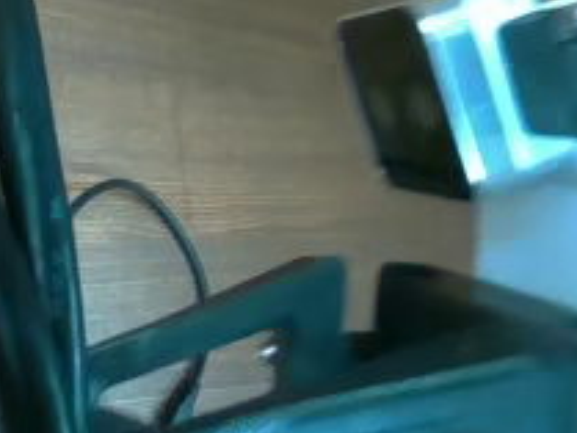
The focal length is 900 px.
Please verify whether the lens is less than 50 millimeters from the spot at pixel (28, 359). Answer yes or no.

no

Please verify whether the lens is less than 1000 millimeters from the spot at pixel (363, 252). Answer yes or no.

yes

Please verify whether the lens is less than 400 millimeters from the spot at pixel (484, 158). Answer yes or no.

yes

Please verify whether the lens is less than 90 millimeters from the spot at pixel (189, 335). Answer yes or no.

no

